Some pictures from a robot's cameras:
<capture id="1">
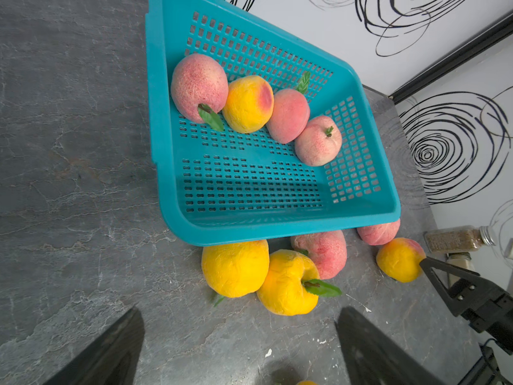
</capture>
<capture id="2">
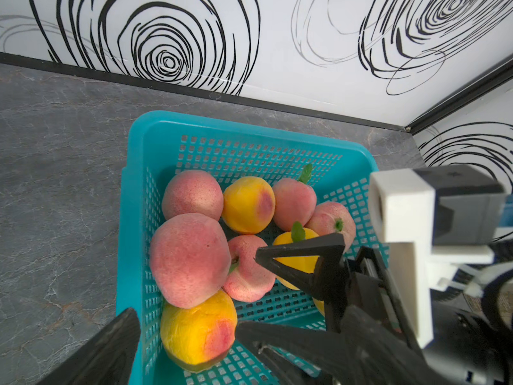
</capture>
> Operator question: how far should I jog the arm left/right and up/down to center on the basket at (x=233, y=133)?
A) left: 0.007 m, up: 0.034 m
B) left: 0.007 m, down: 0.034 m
A
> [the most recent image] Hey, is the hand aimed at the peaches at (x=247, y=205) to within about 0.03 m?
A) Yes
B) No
B
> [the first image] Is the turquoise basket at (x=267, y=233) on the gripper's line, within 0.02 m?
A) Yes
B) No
B
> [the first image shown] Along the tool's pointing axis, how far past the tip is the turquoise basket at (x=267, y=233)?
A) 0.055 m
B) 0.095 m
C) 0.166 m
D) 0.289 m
B
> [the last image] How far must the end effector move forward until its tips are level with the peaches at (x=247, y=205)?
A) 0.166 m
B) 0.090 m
A
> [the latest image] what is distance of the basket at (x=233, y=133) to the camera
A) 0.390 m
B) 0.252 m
B
